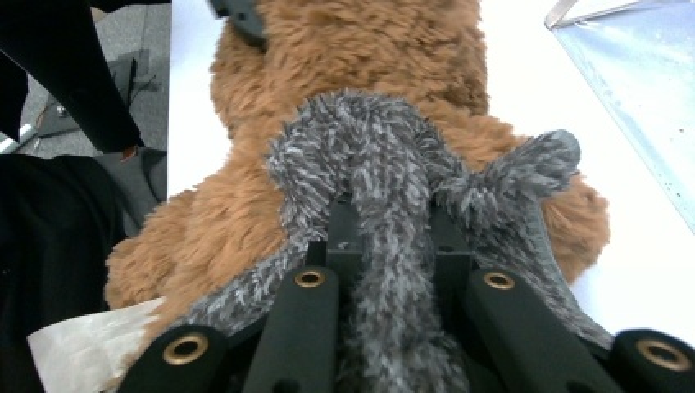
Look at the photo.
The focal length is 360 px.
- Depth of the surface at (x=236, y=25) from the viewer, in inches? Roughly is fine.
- 6 in
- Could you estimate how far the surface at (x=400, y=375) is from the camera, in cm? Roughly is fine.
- 6 cm
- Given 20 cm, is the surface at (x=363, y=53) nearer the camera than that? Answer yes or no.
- Yes
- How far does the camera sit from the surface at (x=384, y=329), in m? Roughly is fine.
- 0.07 m
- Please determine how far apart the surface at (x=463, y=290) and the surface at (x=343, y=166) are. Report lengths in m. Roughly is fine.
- 0.05 m
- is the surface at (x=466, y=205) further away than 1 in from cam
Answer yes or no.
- Yes
